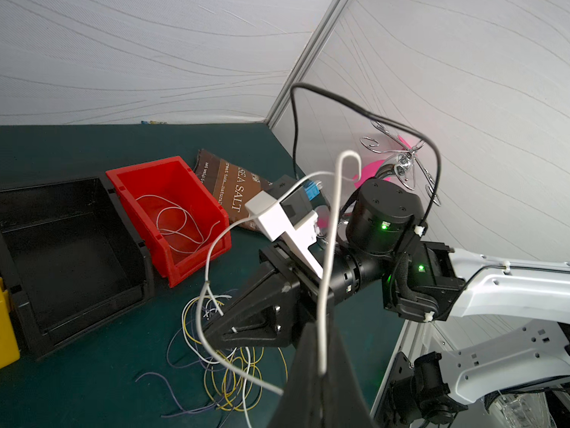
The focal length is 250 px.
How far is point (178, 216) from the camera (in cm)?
47.0
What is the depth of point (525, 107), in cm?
55.3
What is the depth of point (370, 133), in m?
0.741
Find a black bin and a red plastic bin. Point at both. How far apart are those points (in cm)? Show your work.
Black bin: at (71, 254), depth ≈ 34.6 cm
Red plastic bin: at (166, 178), depth ≈ 46.3 cm
Offset in the image plane ≈ 12.0 cm
Depth offset = 46.3 − 34.6 = 11.7 cm
Straight-line distance = √(offset in the image plane² + depth offset²) = √(12.0² + 11.7²) = 16.8 cm
